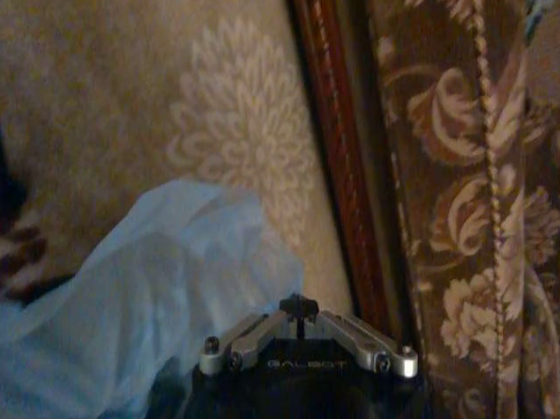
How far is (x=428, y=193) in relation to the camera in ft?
1.840

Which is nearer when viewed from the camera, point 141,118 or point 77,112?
point 77,112

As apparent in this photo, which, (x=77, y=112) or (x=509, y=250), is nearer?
(x=77, y=112)

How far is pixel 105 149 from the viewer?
0.424 meters

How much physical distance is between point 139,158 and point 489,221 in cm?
63.2

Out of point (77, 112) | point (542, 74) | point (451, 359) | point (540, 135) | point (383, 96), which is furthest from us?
point (542, 74)

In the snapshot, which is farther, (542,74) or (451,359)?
(542,74)

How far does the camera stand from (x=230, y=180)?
60.3cm

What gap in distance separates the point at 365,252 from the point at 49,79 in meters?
0.731

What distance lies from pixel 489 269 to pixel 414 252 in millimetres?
140

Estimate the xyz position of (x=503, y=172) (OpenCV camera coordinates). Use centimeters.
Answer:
(40.0, -5.0, 50.7)

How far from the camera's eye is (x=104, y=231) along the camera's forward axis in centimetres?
42.2

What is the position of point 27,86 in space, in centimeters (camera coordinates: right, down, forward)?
(-31.0, -11.3, 35.6)

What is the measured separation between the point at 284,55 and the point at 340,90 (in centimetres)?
16.5

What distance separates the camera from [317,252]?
0.861 m

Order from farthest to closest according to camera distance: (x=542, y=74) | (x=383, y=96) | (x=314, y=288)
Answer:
(x=542, y=74) → (x=314, y=288) → (x=383, y=96)

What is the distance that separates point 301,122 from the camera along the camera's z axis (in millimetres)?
787

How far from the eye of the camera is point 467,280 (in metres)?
0.598

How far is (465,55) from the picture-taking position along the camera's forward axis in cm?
45.3

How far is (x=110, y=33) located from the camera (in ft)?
1.402

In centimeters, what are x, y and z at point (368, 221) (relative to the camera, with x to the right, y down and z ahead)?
(24.0, 2.4, 77.7)

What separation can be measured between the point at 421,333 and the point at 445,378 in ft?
0.418

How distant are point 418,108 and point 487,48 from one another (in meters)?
0.114
